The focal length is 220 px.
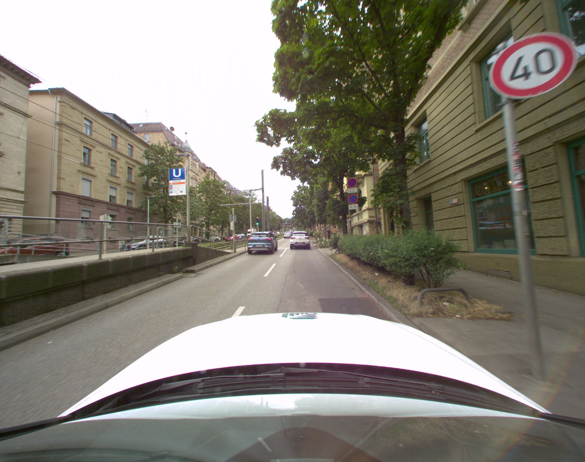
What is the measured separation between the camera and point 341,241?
373 inches

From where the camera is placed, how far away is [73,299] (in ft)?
14.0

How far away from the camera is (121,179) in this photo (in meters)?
29.0

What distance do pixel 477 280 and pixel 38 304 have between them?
29.9 ft

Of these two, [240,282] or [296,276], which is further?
[296,276]

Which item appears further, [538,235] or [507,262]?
[507,262]

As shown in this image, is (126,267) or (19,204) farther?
(19,204)

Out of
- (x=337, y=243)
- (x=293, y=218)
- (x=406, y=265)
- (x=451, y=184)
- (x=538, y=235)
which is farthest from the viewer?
(x=293, y=218)

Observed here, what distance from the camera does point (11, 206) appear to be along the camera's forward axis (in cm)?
1767

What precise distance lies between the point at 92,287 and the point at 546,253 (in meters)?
9.79

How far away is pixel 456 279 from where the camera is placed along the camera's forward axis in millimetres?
5744

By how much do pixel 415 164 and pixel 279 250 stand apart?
13.6m

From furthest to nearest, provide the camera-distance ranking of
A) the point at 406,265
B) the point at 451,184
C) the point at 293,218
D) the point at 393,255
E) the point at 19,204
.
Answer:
1. the point at 293,218
2. the point at 19,204
3. the point at 451,184
4. the point at 393,255
5. the point at 406,265

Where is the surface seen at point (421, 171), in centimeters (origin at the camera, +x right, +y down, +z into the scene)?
(536, -249, 941)

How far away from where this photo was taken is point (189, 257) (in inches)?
351

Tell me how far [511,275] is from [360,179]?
13244 millimetres

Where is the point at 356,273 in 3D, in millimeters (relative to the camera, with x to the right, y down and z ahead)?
(1850, 1354, 6827)

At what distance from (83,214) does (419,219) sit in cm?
3182

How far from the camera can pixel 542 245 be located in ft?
15.7

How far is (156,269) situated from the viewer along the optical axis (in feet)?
22.3

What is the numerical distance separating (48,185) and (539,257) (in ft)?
113

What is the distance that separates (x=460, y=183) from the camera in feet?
23.3

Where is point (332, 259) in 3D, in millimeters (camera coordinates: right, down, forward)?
(1773, 1423, 10762)
